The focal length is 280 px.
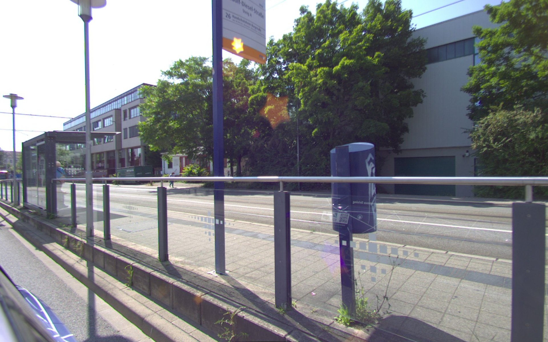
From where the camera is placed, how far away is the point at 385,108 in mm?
17674

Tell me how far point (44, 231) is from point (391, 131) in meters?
18.8

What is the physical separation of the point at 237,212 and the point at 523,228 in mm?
6640

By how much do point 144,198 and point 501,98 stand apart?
17852mm

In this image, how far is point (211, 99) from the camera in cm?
304

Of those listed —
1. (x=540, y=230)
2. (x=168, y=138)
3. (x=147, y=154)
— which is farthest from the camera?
(x=147, y=154)

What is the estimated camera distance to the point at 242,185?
24.0 metres

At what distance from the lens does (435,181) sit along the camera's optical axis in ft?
65.4

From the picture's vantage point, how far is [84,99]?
5.21 meters

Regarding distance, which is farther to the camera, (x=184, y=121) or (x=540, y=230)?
(x=184, y=121)

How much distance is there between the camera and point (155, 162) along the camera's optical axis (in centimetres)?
4633

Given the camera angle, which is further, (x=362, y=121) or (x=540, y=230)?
(x=362, y=121)

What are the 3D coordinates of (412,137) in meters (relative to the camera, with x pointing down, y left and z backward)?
(-2.27, -10.29, -20.51)

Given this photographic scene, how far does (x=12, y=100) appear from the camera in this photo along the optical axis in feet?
38.3

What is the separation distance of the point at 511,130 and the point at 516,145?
0.86 meters

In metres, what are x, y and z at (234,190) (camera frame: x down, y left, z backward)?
(1.54, 2.72, -22.19)

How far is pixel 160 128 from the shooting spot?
24.0 m

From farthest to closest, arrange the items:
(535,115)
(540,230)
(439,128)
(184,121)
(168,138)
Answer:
1. (184,121)
2. (168,138)
3. (439,128)
4. (535,115)
5. (540,230)

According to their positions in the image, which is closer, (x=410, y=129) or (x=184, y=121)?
(x=410, y=129)

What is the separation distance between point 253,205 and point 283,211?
2018 millimetres

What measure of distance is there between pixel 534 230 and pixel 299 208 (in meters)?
5.59

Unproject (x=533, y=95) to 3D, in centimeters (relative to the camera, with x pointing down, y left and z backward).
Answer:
(-369, -1346, -1455)

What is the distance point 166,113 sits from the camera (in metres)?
26.2
